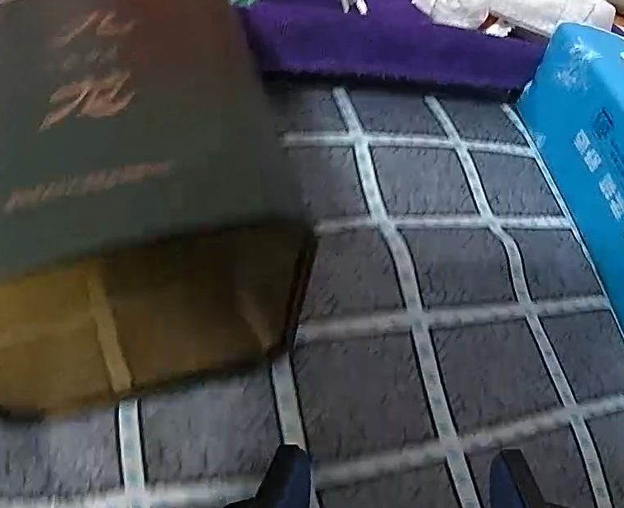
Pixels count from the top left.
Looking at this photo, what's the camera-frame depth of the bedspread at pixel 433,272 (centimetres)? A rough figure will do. 16 centimetres
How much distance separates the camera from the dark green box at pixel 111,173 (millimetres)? 83 millimetres
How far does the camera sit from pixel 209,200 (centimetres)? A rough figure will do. 8 centimetres
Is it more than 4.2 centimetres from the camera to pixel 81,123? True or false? true
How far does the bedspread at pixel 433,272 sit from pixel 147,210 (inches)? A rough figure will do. 4 inches
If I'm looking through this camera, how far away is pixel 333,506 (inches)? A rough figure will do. 4 inches
